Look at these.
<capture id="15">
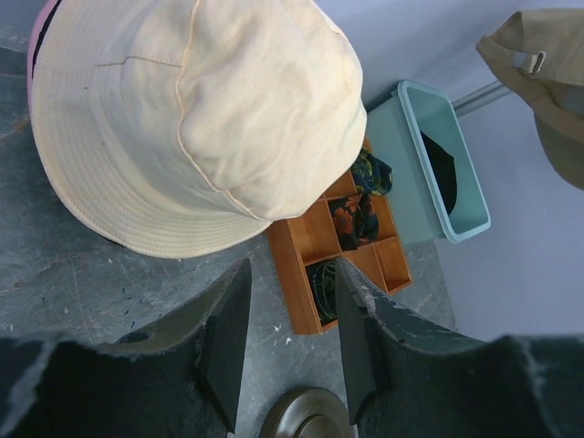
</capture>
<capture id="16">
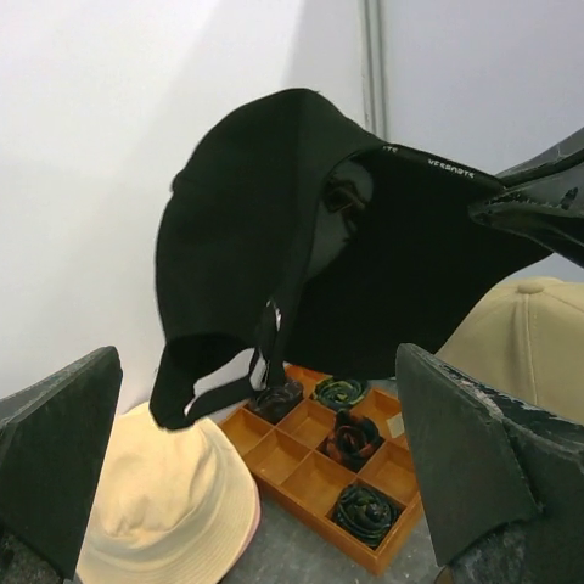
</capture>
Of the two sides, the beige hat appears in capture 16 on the right.
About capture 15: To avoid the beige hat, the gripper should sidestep right.
